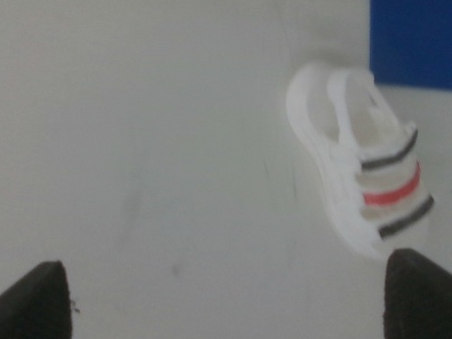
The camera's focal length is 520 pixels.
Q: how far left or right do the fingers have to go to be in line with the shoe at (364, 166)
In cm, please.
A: 7.8 cm to the right
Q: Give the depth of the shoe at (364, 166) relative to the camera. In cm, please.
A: about 28.6 cm
